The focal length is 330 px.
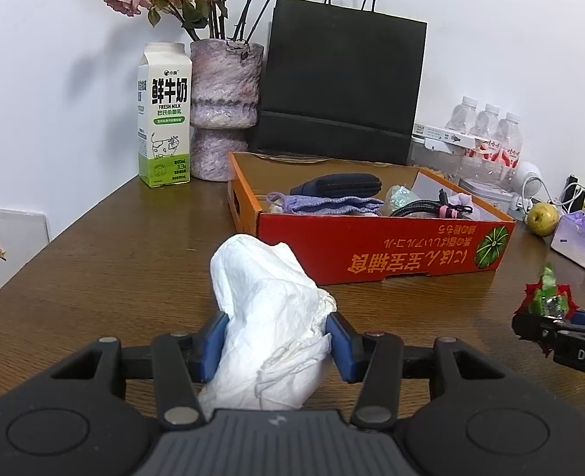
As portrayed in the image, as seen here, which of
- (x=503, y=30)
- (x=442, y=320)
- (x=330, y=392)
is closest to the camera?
(x=330, y=392)

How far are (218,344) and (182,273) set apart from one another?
0.187 m

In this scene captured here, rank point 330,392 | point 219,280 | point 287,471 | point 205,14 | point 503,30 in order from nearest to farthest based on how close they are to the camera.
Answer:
point 287,471
point 219,280
point 330,392
point 205,14
point 503,30

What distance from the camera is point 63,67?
53.2cm

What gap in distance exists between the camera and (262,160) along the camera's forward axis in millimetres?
458

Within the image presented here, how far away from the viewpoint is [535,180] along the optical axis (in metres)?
0.582

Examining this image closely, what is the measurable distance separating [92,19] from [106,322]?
26.30 inches

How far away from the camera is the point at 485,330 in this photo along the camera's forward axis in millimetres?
261

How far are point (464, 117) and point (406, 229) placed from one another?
1.475ft

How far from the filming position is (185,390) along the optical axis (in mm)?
69

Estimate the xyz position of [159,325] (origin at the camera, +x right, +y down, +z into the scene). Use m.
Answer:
(-0.099, 0.066, 0.226)

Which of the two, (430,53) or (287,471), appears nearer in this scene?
(287,471)

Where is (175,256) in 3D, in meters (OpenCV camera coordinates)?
(-0.118, 0.018, 0.318)

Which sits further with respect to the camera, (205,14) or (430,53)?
(430,53)

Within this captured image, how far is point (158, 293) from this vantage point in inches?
10.22

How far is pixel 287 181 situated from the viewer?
48.3cm

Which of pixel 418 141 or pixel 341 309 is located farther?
pixel 418 141

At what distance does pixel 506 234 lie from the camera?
1.139 feet

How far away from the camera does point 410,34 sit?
435 mm

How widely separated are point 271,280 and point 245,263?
0.022 metres

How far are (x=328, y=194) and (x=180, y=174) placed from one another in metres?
0.300

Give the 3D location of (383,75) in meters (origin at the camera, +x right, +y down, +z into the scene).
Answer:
(0.150, -0.261, 0.471)

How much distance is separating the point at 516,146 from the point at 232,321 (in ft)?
2.354
